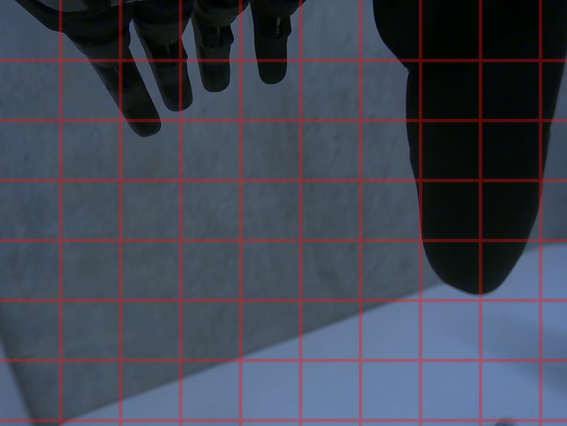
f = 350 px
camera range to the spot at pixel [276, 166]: 69 centimeters.
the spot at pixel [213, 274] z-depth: 68 centimeters.
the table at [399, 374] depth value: 54 centimeters.
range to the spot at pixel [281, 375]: 62 centimeters.
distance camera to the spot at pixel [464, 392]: 46 centimeters.
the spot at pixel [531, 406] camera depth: 41 centimeters.
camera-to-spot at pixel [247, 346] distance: 71 centimeters.
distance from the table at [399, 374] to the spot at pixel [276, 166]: 43 centimeters.
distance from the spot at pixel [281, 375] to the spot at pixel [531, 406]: 37 centimeters.
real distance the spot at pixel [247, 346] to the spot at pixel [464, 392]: 40 centimeters.
